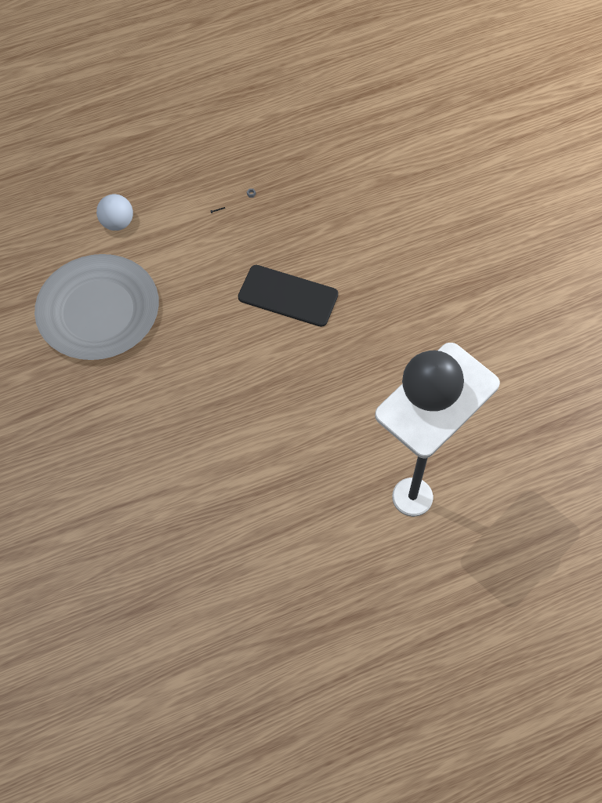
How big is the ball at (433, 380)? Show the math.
Real span ≈ 6.5 cm
Edges: (433, 350), (433, 411)
Apparent span = 411 − 350 = 61 px
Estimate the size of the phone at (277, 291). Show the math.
Real span ≈ 14.6 cm
Edges: (243, 281), (333, 309)
Apparent span = √((333 − 243)² + (309 − 281)²) = 94 px
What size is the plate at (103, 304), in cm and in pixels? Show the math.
Real span ≈ 18.8 cm
Edges: (35, 319), (158, 294)
Apparent span = √((158 − 35)² + (319 − 294)²) = 126 px
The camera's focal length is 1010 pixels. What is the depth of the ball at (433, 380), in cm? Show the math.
Distance from the camera = focal length × real span / apparent span = 1010 × 6.5 / 61 = 107.6 cm
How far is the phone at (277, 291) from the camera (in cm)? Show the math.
Distance from the camera = focal length × real span / apparent span = 1010 × 14.6 / 94 = 156.9 cm
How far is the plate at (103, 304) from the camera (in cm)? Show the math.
Distance from the camera = focal length × real span / apparent span = 1010 × 18.8 / 126 = 150.7 cm
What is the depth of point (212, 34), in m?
1.81
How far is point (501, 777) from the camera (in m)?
1.25
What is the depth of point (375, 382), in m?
1.49
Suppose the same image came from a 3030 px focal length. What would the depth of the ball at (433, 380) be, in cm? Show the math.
Distance from the camera = focal length × real span / apparent span = 3030 × 6.5 / 61 = 322.9 cm
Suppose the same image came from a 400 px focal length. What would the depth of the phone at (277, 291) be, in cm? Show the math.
Distance from the camera = focal length × real span / apparent span = 400 × 14.6 / 94 = 62.1 cm
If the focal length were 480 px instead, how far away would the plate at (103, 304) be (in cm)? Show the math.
Distance from the camera = focal length × real span / apparent span = 480 × 18.8 / 126 = 71.6 cm
